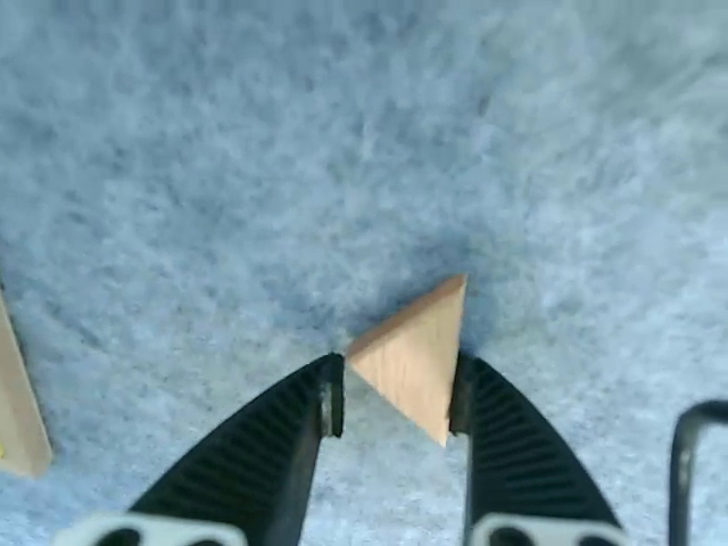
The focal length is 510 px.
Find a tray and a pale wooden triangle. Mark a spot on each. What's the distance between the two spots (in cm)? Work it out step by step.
Tray: pixel (17, 427), depth: about 15.0 cm
Pale wooden triangle: pixel (412, 347), depth: about 10.4 cm
Difference in the image plane: about 11.6 cm
Depth difference = 15.0 - 10.4 = 4.6 cm
Straight-line distance = sqrt(difference in the image plane^2 + depth difference^2) = sqrt(11.6^2 + 4.6^2) = 12.5 cm
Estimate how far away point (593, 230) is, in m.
0.093
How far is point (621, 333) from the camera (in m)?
0.107
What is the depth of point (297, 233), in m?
0.102
